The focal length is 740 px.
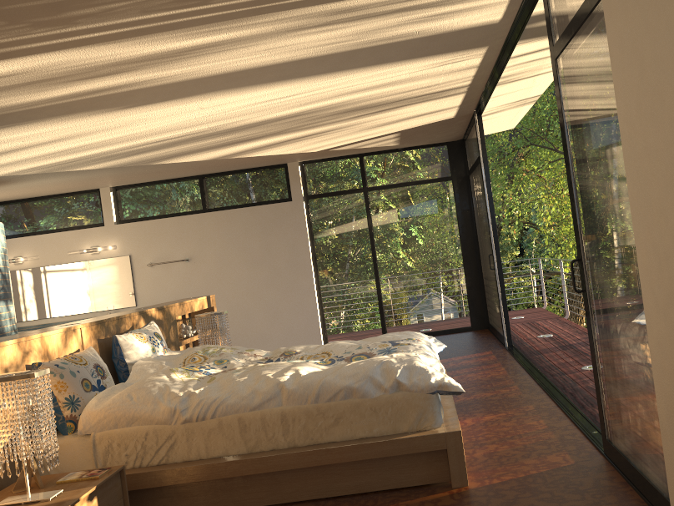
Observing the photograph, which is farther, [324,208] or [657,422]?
[324,208]

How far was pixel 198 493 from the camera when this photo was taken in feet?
12.1

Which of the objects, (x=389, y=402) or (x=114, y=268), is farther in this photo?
(x=114, y=268)

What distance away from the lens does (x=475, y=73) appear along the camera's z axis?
5.71m

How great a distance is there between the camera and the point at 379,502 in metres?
3.46

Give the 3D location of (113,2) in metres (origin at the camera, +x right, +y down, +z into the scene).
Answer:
(-0.82, -0.92, 2.80)

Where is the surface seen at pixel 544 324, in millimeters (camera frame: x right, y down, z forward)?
(2589, 895, 9032)

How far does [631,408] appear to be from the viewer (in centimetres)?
299

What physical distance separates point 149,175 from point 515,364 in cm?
422

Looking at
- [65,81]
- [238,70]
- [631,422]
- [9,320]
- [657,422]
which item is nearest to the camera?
[657,422]

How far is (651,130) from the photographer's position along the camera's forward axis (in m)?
2.20

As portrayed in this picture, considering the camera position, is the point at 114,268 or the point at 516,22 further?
the point at 114,268

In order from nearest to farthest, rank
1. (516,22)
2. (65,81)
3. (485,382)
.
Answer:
1. (65,81)
2. (516,22)
3. (485,382)

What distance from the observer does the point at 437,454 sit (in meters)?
3.57

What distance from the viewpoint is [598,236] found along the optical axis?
3151mm

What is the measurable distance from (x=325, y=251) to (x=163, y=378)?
5.79 metres

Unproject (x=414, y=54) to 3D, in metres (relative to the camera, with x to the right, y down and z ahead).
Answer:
(0.50, -1.26, 4.67)

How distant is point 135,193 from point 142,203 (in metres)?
0.16

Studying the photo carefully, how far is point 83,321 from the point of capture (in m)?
4.85

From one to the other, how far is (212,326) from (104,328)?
1417mm

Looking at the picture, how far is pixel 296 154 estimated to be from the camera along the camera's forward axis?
7281 mm

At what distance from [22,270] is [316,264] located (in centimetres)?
379

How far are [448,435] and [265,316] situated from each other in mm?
6357
